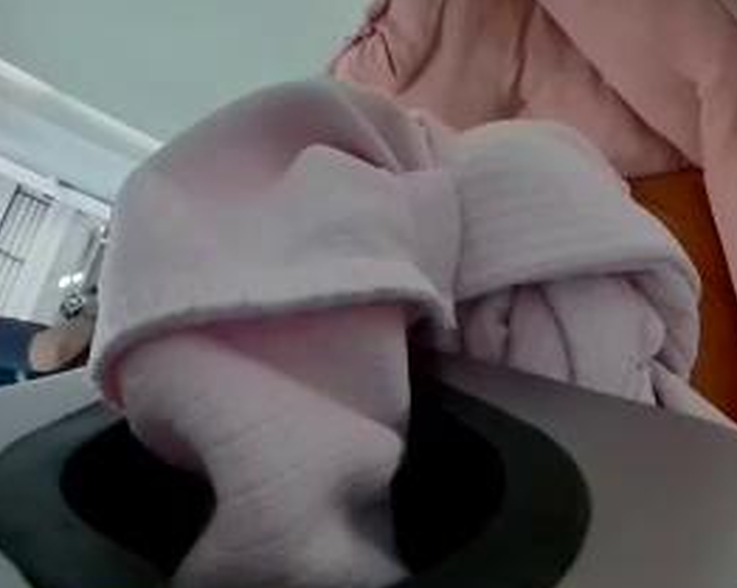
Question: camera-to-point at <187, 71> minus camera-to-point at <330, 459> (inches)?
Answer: 45.3

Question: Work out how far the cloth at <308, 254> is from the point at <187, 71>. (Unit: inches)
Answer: 58.7

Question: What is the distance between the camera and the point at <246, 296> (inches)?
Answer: 2.9

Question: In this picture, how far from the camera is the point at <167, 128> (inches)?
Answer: 70.8

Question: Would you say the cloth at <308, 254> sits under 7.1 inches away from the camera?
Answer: yes

